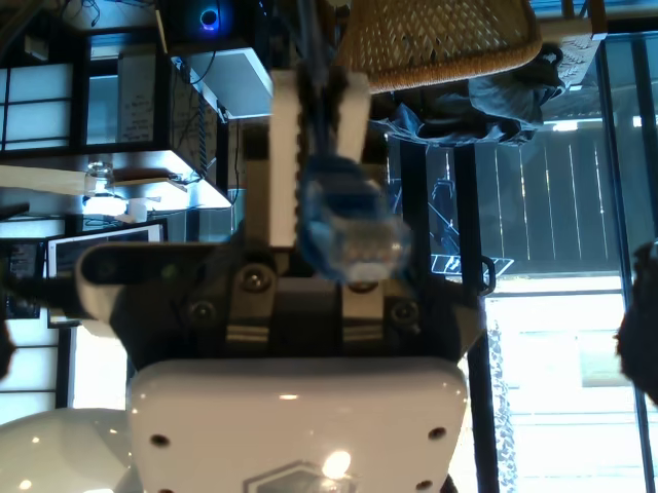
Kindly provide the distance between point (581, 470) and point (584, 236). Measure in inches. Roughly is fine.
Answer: roughly 36 inches
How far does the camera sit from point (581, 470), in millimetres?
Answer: roughly 2361 millimetres
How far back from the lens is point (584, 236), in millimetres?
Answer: roughly 2551 millimetres
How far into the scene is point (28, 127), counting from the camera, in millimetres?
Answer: roughly 2519 millimetres
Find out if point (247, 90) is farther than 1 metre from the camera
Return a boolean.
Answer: true
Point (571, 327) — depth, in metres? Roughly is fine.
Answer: roughly 2.46 metres
